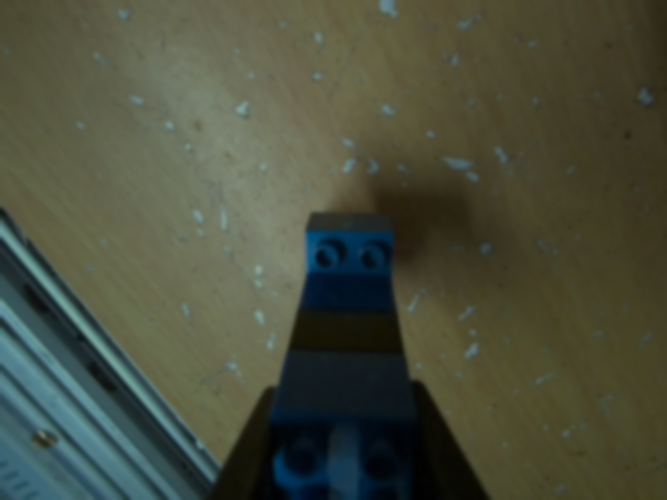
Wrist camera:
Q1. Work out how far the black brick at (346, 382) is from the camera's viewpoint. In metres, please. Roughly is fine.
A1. It's roughly 0.08 m from the lens.

